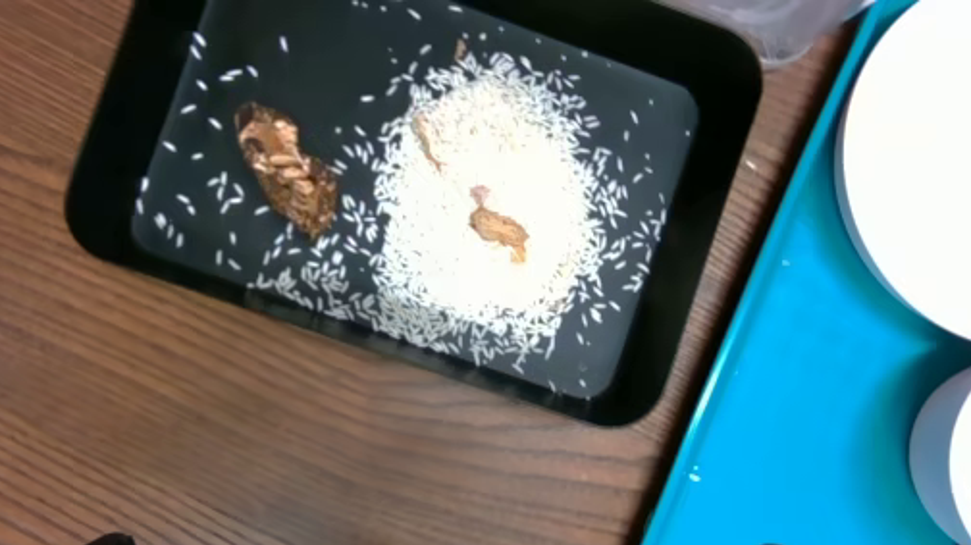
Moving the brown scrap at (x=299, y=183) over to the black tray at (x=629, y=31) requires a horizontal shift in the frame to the right.
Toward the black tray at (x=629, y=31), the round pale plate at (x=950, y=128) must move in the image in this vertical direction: up.
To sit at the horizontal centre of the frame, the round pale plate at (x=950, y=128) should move left.
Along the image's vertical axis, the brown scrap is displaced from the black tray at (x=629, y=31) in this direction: down.
